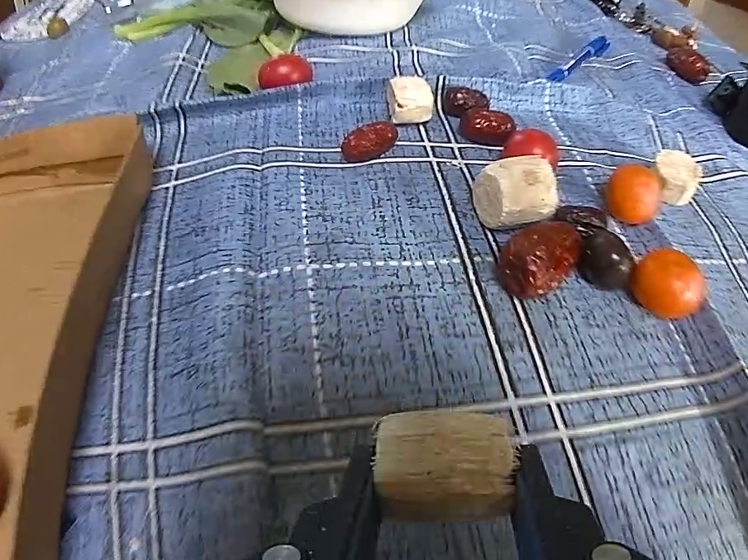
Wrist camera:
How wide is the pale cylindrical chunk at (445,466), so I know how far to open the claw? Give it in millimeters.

31 mm

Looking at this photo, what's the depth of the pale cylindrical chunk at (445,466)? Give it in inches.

4.2 in

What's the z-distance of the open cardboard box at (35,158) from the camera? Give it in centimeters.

19.7 cm

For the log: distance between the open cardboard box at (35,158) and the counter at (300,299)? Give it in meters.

0.182 m

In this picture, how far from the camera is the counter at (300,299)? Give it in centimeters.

19.9 cm

